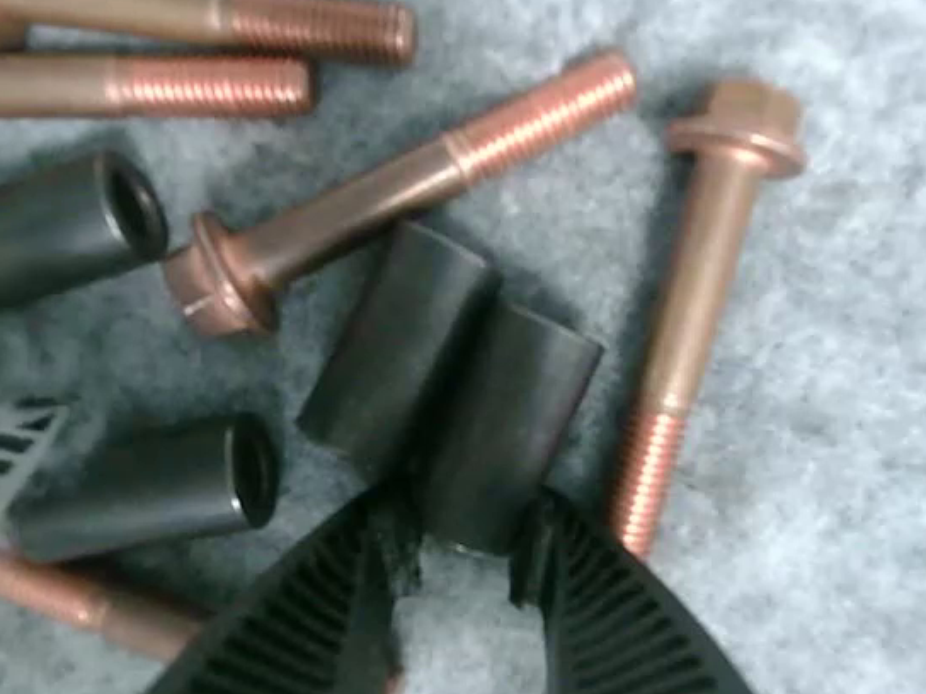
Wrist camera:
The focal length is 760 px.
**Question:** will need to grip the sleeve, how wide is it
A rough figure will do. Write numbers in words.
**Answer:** two centimetres

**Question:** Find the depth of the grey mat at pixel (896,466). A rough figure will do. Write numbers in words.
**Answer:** thirteen centimetres

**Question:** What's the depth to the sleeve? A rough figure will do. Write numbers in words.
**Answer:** eleven centimetres

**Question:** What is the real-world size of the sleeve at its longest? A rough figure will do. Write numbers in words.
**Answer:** four centimetres

